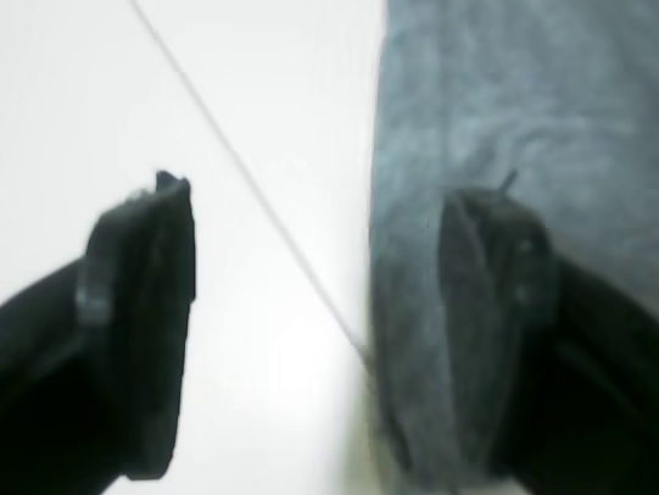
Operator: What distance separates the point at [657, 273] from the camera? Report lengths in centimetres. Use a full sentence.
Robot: Along the camera's viewing axis, the point at [657, 273] is 20.1 centimetres out.
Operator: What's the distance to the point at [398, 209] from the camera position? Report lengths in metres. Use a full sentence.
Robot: The estimated depth of the point at [398, 209] from the camera is 0.217 metres.
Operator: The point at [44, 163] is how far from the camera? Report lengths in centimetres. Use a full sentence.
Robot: The point at [44, 163] sits 25.0 centimetres from the camera.
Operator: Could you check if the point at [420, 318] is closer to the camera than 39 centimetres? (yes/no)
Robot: yes
